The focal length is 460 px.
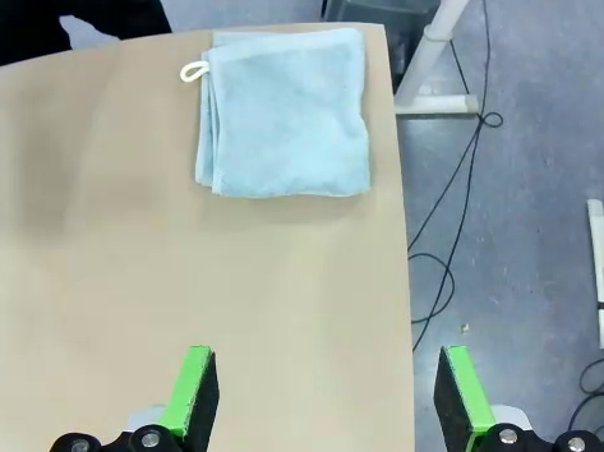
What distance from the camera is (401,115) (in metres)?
1.415

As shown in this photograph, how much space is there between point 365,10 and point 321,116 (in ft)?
2.326

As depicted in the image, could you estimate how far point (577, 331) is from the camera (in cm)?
132.0

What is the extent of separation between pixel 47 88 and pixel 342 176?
0.373 m

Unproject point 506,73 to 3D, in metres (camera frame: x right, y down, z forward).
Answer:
(0.702, -0.534, 1.440)

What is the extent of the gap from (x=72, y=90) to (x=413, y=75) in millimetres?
906

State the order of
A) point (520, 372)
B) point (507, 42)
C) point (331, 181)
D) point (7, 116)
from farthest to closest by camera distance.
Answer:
point (507, 42)
point (520, 372)
point (7, 116)
point (331, 181)

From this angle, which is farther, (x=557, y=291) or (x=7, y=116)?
(x=557, y=291)

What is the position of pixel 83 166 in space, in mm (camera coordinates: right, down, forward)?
(-243, -67, 475)

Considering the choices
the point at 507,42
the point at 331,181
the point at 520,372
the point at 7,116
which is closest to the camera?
the point at 331,181

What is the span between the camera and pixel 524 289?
134.0cm

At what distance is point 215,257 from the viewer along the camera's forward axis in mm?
460

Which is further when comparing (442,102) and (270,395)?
(442,102)

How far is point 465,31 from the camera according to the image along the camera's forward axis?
146.0cm

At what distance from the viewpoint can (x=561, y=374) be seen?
4.266ft

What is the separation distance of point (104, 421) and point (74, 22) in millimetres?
1542

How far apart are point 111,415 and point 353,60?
45.4 centimetres

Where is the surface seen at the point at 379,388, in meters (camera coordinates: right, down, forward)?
(0.078, 0.163, 0.442)

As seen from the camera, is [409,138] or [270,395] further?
[409,138]

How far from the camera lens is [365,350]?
0.448 meters

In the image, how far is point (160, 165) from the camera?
475mm

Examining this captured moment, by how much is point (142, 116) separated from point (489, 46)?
1.375m

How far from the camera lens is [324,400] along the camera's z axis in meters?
0.440
